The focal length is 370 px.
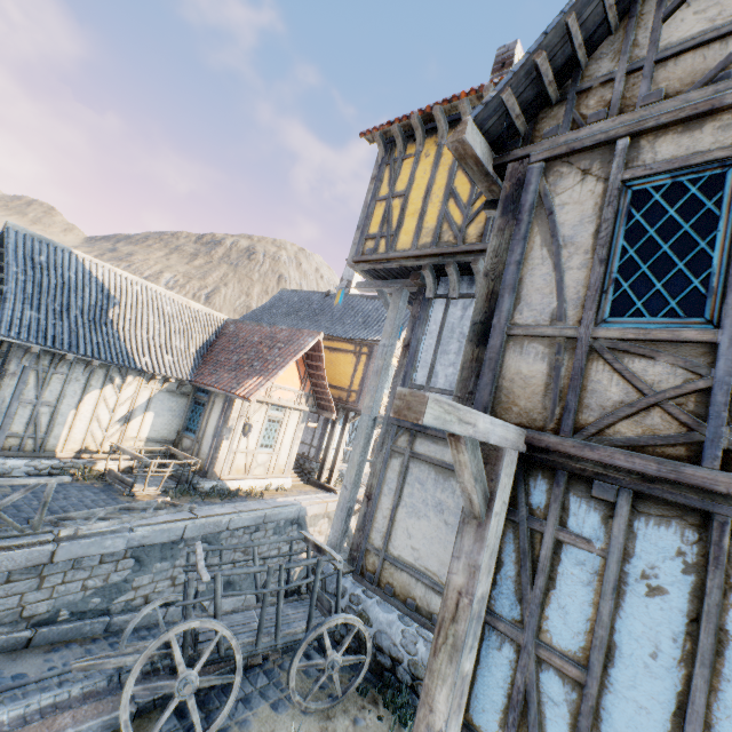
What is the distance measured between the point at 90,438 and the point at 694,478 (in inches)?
540

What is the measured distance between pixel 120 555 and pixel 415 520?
675cm

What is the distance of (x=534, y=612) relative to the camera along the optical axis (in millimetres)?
2938

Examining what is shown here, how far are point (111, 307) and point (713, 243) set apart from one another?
1432 centimetres

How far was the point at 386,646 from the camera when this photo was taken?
571 cm

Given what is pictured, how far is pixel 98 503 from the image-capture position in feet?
30.0

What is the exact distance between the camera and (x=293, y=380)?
1455 centimetres

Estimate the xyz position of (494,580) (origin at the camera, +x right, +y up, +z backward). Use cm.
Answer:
(114, -190, -324)

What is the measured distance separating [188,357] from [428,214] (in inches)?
417

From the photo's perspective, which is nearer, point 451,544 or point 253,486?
point 451,544

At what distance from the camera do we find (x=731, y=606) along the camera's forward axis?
7.47 ft

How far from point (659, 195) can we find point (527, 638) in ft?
12.3

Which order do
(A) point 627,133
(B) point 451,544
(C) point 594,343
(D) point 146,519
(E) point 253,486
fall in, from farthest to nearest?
(E) point 253,486 → (D) point 146,519 → (B) point 451,544 → (A) point 627,133 → (C) point 594,343

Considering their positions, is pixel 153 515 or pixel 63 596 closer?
pixel 63 596

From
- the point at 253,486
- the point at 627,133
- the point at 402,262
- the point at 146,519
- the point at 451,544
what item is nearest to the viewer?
the point at 627,133

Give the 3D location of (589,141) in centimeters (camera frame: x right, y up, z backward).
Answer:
(212, 213, -348)

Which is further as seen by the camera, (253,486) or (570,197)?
(253,486)

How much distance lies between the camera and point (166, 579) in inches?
361

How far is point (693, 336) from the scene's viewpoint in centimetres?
258

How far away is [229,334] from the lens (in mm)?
15609

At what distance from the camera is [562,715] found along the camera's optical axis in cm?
268

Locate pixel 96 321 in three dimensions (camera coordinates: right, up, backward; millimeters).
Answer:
(-8205, 1341, -11148)

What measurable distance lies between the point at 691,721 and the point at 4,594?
9583mm
